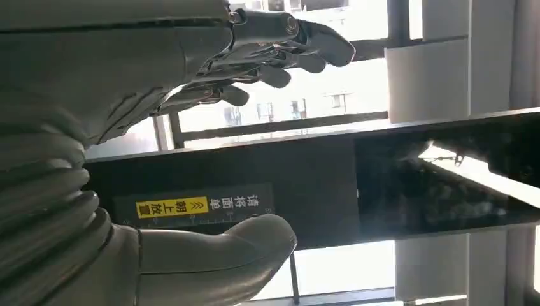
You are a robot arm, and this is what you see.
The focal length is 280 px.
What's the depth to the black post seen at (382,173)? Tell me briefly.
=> Close to 31.8 centimetres.
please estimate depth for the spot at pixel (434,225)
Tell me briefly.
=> Roughly 32.7 centimetres from the viewpoint.
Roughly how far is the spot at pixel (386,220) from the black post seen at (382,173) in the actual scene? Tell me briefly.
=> ~5.7 centimetres
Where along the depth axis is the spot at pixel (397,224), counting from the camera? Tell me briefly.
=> Roughly 32.4 centimetres from the viewpoint.
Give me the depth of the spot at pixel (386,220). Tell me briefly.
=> Around 32.3 centimetres.
